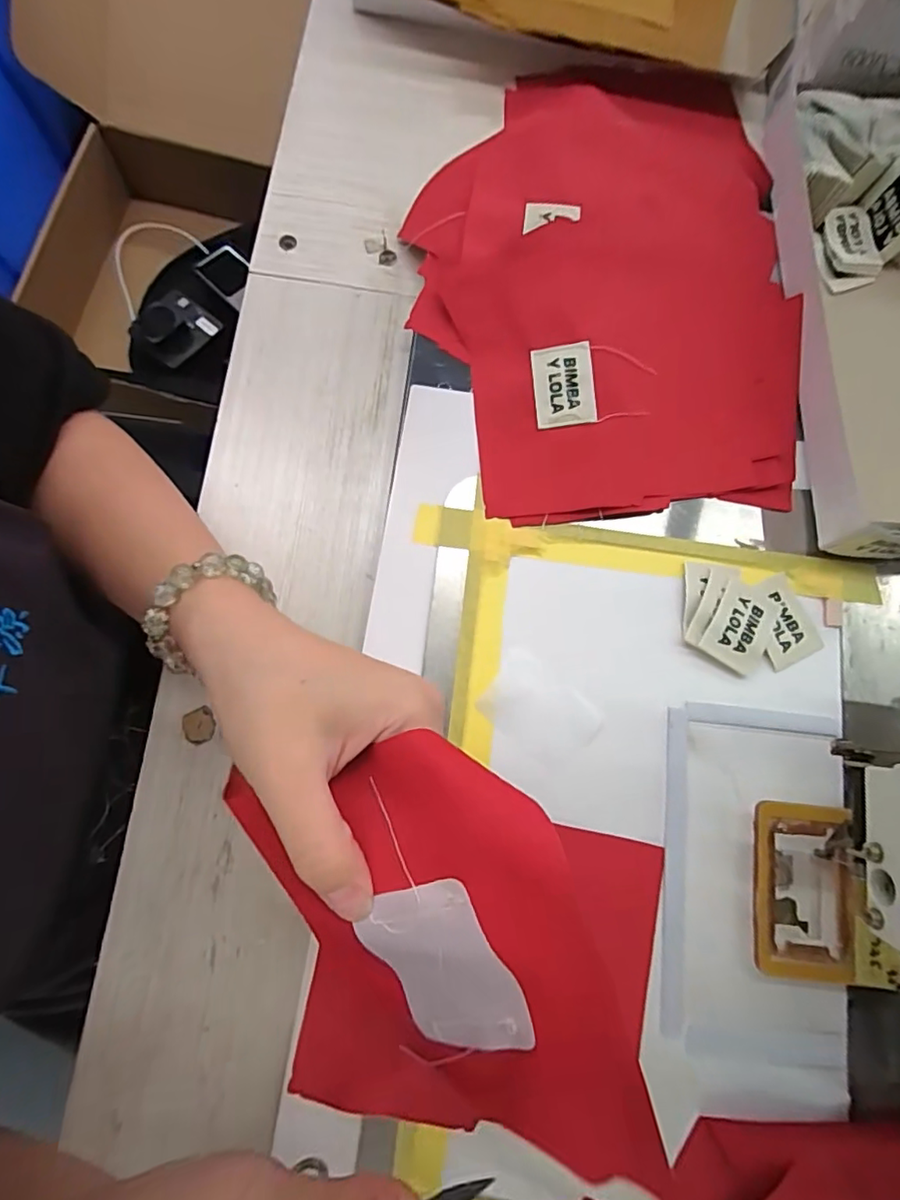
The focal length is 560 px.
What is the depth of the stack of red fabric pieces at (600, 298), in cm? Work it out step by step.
Opposite edges: (595, 72), (595, 521)
Physical span ~ 28.6 cm
Span in pixels = 521 - 72 = 449 px
Distance = focal length * physical span / span in pixels = 560 * 28.6 / 449 = 35.7 cm
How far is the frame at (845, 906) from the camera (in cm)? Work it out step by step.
Opposite edges: (806, 804), (806, 982)
Physical span ~ 8.8 cm
Span in pixels = 982 - 804 = 178 px
Distance = focal length * physical span / span in pixels = 560 * 8.8 / 178 = 27.7 cm
